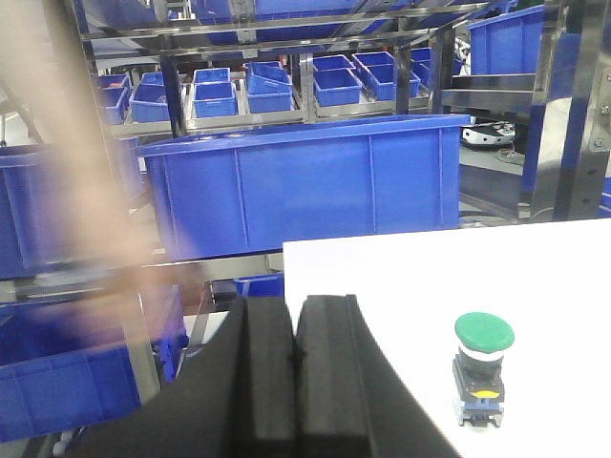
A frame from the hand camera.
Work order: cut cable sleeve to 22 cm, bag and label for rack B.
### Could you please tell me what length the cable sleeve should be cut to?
The cable sleeve should be cut to 22 cm.

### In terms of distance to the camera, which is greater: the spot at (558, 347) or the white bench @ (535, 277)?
The white bench @ (535, 277)

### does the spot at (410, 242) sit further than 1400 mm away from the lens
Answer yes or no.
No

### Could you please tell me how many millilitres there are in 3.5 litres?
There are 3,500 millilitres in 3.5 litres.

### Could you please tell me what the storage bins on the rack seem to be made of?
They seem to be made of plastic.

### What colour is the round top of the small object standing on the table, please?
Green

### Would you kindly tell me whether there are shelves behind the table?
Yes, there are.

